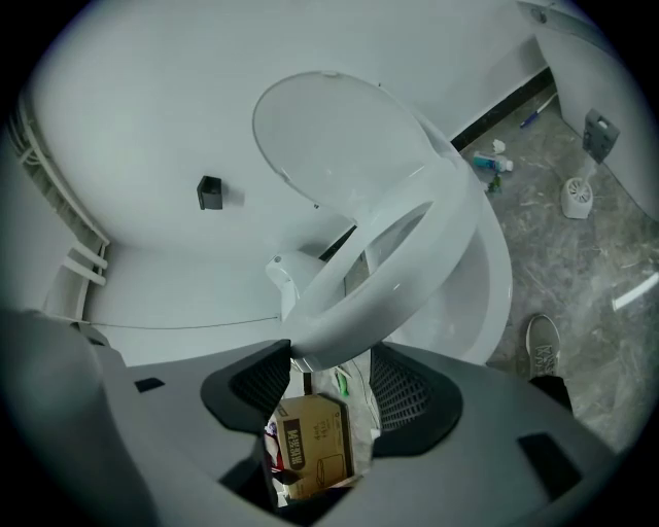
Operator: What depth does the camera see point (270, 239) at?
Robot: 122 centimetres
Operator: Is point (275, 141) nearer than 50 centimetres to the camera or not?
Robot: yes
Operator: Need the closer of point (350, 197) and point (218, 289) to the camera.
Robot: point (350, 197)
